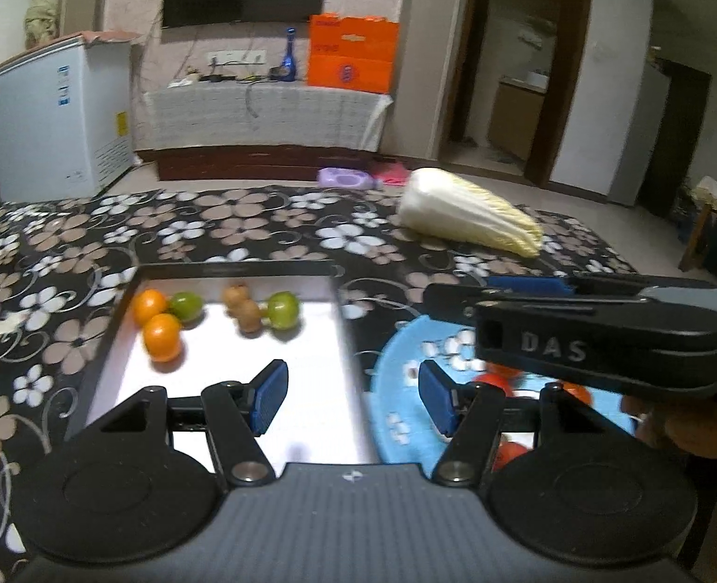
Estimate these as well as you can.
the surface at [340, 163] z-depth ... 1.72 metres
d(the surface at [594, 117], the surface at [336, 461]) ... 3.04 metres
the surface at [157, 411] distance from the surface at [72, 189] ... 1.96 metres
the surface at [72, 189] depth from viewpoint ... 1.30 metres
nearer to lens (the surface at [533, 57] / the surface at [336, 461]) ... the surface at [336, 461]
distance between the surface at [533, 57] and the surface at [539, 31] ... 0.32 metres
